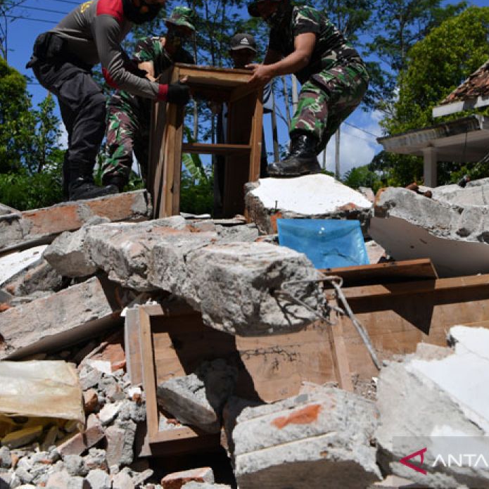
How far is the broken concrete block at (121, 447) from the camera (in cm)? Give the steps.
Edge pixels: (120, 421), (120, 468)
True span ≈ 22.3 cm
Span in pixels = 468 - 421 = 47 px
Focal length ≈ 530 px
Distance from the camera = focal length * true span / span in pixels = 530 * 22.3 / 47 = 251.5 cm
